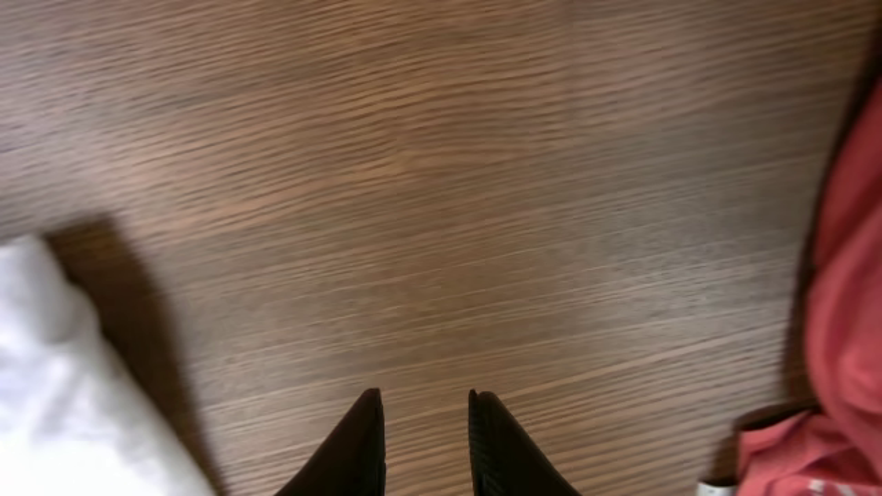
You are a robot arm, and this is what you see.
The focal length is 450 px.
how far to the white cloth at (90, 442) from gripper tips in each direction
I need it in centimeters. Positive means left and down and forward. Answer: +15.7, +9.2, +7.2
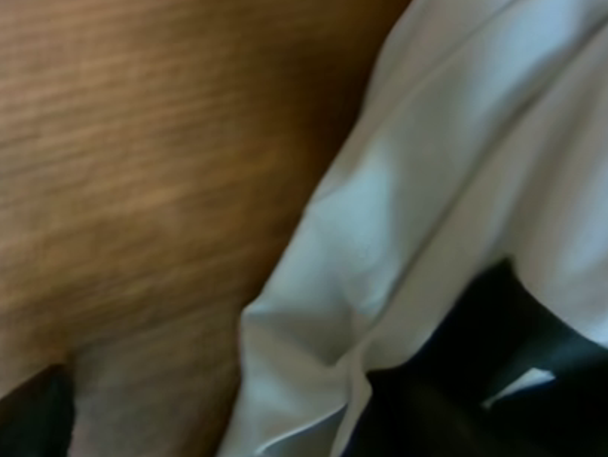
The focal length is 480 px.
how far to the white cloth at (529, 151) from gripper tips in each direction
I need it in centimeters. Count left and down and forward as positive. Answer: -6.2, -4.0, +2.7
